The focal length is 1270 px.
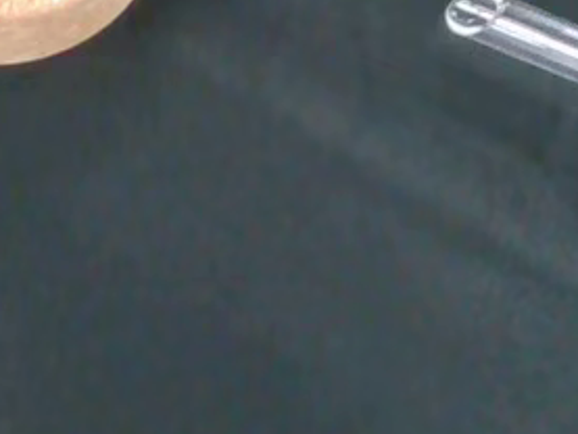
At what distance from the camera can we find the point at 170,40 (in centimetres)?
27.4

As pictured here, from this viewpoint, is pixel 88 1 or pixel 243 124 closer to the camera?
pixel 88 1

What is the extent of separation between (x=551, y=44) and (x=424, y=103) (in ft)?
0.104

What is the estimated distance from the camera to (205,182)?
269 millimetres

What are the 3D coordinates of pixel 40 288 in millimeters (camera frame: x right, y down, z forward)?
(-50, 15, 255)

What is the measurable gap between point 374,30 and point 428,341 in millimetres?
70

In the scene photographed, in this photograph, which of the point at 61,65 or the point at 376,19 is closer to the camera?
the point at 61,65

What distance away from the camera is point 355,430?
0.871 feet

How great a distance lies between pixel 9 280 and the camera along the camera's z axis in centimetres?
25.4

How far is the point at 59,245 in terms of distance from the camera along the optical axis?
25.8cm

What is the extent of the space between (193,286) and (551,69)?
97 mm

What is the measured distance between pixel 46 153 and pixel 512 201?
0.337 ft

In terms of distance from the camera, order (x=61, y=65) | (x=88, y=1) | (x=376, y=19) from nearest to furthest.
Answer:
(x=88, y=1), (x=61, y=65), (x=376, y=19)

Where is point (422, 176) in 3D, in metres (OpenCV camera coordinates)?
(0.029, -0.009, 0.282)

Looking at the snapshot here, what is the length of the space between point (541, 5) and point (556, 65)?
1.6 cm

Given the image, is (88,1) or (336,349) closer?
(88,1)

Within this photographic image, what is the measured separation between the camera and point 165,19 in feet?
0.901

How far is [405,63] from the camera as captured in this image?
0.286 m

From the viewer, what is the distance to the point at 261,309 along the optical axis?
0.266m

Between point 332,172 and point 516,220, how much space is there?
4.2 cm

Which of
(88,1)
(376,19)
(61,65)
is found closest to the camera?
(88,1)

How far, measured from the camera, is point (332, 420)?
265 millimetres

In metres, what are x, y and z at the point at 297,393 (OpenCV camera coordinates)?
(0.002, 0.036, 0.264)
